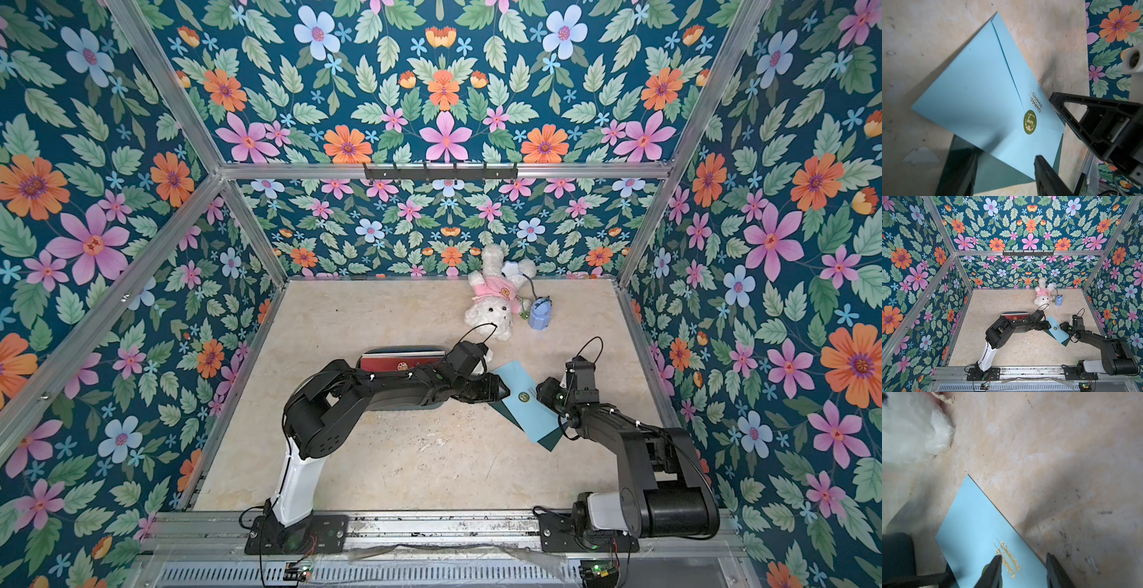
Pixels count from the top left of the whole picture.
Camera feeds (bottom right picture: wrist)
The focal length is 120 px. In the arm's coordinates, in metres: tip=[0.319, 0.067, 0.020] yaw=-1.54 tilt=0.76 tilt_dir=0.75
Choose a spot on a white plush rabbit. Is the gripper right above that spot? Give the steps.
White plush rabbit: pixel (893, 428)
Spot straight below the gripper: (1029, 555)
Gap right in the image ~ -0.157 m
Gap up in the image ~ 0.130 m
Image right, in the arm's axes = (cos(yaw), sin(yaw)) = (cos(-1.54), sin(-1.54)) = (0.031, -1.000)
Image up, in the arm's axes = (-sin(yaw), cos(yaw)) = (1.000, 0.031)
Move = gap right * image right + gap up * image up = -0.157 * (0.031, -1.000) + 0.130 * (1.000, 0.031) = (0.125, 0.161) m
Goal = tip + move = (0.319, 0.067) + (0.125, 0.161) = (0.444, 0.228) m
Length of the move = sqrt(0.125**2 + 0.161**2) = 0.204 m
Lined up (within 0.02 m)? 0.204 >= 0.02, so no
